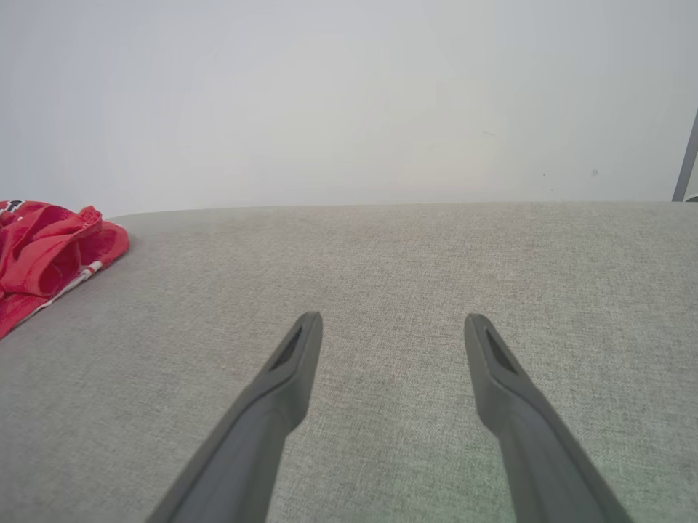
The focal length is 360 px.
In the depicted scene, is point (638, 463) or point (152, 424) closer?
point (638, 463)

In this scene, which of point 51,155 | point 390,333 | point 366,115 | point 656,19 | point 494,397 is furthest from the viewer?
point 51,155

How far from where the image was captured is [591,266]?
200mm

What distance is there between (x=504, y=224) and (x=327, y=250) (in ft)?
0.46

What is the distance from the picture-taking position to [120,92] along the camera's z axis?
70.5 centimetres

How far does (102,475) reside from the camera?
16.2 centimetres

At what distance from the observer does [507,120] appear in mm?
471

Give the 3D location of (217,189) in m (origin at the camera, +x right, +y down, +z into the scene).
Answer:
(-0.253, -0.140, 0.745)

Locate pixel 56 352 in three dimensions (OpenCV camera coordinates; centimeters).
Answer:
(-19.5, 6.1, 25.3)

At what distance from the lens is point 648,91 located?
38.9 cm

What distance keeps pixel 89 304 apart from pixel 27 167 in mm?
890

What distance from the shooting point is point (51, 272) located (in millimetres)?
321

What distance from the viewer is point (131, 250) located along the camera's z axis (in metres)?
0.39

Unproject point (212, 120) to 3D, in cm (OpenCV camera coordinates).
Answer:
(-23.0, -24.0, 66.0)

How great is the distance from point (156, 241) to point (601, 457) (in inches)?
16.23

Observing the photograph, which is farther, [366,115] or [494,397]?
[366,115]

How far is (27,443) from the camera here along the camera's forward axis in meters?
0.19

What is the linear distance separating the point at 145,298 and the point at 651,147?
0.57 metres

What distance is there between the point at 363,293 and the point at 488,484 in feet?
0.43

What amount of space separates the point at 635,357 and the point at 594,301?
1.59 inches

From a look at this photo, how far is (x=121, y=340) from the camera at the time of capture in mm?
244

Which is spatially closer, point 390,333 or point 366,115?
point 390,333

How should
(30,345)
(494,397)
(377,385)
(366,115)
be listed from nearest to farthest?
(494,397), (377,385), (30,345), (366,115)
